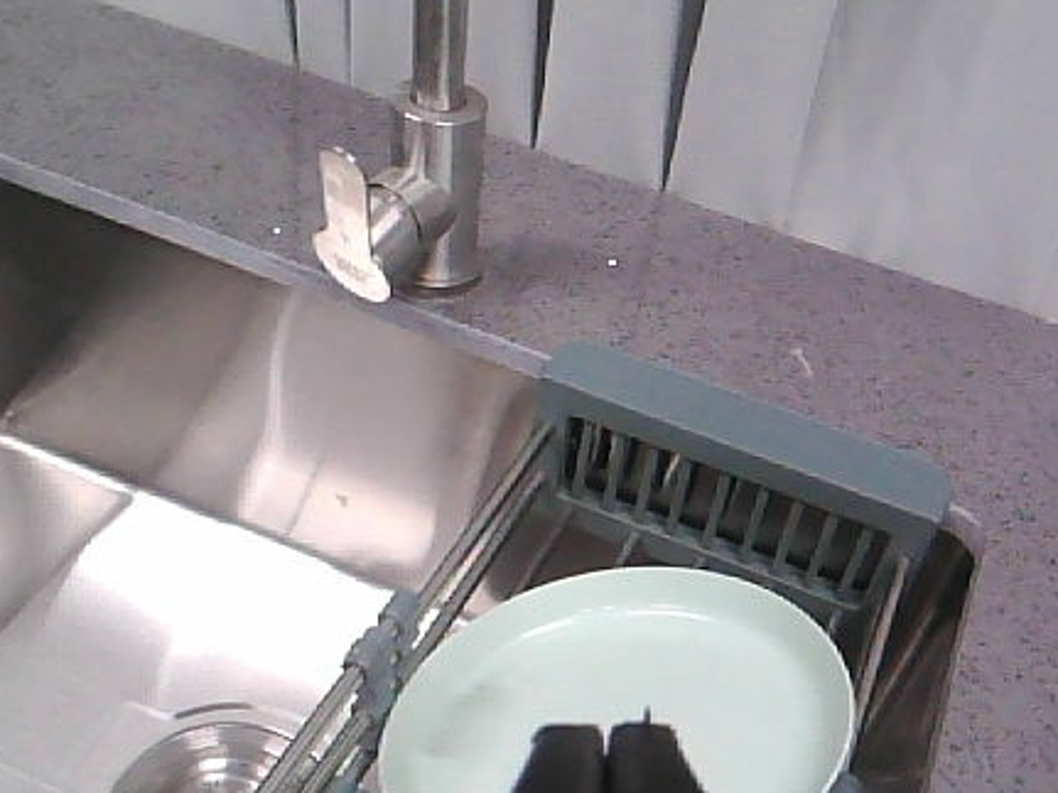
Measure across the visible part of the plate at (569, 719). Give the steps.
Actual size ≈ 17.9 cm
Edges: (387, 725), (853, 710)
Size in pixels = √((853 - 387)² + (725 - 710)²) = 466 px
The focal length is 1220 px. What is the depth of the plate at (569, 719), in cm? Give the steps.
Distance = focal length × actual size / size in pixels = 1220 × 17.9 / 466 = 46.9 cm
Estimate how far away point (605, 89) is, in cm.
67.1
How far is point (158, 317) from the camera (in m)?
0.639
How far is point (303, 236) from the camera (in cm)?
61.6
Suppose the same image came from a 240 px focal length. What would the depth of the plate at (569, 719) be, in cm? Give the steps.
Distance = focal length × actual size / size in pixels = 240 × 17.9 / 466 = 9.2 cm
